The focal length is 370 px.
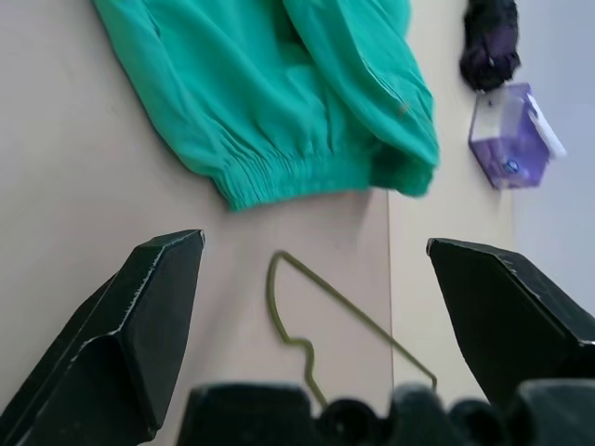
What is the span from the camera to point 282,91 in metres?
0.212

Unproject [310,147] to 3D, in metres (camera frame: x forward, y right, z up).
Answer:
(0.224, 0.010, 0.046)

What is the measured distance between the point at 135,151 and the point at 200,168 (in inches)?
1.20

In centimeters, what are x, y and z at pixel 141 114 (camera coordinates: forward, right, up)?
(16.6, -6.9, 4.9)

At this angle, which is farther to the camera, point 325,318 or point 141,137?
point 325,318

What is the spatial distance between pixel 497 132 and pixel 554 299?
0.466 m

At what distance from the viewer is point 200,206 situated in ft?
0.610

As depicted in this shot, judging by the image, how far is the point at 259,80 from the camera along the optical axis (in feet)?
0.643

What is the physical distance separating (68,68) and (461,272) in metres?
0.160

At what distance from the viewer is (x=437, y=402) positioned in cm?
5.1

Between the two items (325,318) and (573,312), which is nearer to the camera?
(573,312)

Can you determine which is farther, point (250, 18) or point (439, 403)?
point (250, 18)

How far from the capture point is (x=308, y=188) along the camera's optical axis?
0.233m

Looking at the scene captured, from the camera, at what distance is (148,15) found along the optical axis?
15.9 cm

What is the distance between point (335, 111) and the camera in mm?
233

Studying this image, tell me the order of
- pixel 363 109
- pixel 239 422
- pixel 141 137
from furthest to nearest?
pixel 363 109
pixel 141 137
pixel 239 422

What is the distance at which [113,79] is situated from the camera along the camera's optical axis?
158 millimetres

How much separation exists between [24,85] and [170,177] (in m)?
0.065

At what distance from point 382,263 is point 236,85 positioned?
0.630 feet

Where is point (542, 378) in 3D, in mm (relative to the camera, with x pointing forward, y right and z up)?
(61, 42, -26)

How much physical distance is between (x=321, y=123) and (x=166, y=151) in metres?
0.098

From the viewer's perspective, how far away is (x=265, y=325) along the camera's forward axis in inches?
8.42

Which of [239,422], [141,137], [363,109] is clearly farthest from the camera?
[363,109]
